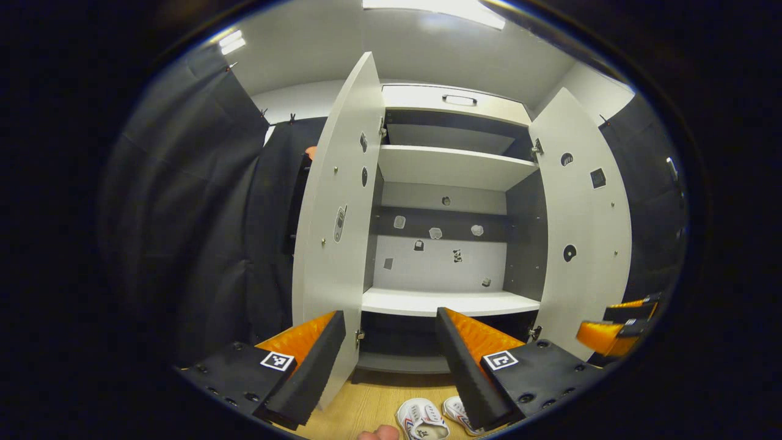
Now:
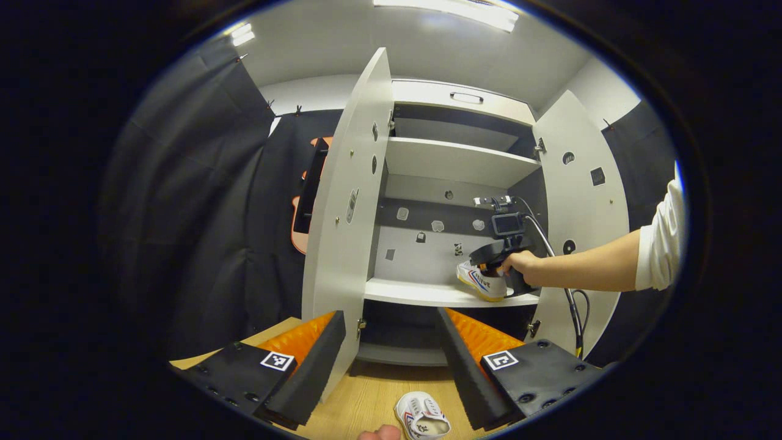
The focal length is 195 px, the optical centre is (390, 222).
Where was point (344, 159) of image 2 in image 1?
[328, 176]
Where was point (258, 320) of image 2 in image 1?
[261, 329]
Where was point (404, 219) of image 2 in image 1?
[401, 227]
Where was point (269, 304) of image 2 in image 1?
[271, 313]
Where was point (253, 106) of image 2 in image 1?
[246, 116]
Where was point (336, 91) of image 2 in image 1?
[329, 98]
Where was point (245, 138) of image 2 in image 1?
[240, 149]
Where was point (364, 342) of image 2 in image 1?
[364, 351]
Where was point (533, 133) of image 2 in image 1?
[529, 134]
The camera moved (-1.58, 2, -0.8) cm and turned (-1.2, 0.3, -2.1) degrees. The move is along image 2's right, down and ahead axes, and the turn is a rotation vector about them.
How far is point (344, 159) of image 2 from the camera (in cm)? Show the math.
In image 1: (328, 176)
Lens distortion: too large to triangulate
Depth by eye ≈ 21.7 cm
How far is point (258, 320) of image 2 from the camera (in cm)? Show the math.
In image 1: (261, 329)
Lens distortion: too large to triangulate
Depth by eye ≈ 77.9 cm
